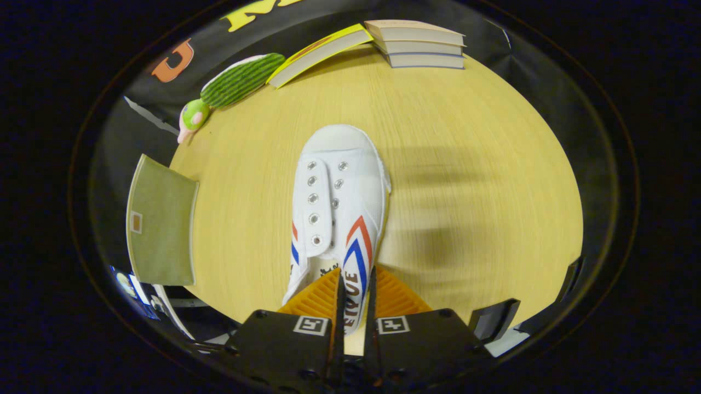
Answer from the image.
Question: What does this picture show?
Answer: It shows a robotic gripper at the heel end of a white lace-up style sneaker, with books and a few other items around it.

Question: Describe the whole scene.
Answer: A wide-angle view looks down past a black gripper with orange parts at a white sneaker with red and blue stripes on a pale wooden surface. Around the edge are a stack of books, another book with a yellow cover, a green plush-looking item and an olive-green fabric item. The area beyond the surface is dark, with some colourful letters at the top left.

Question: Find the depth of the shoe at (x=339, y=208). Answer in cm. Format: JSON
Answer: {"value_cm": 14.0}

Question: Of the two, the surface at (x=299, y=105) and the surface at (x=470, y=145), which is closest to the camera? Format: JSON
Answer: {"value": "surface at (x=470, y=145)"}

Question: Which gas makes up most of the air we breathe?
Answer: Nitrogen

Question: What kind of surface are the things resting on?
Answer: They are on a light wood-grain tabletop.

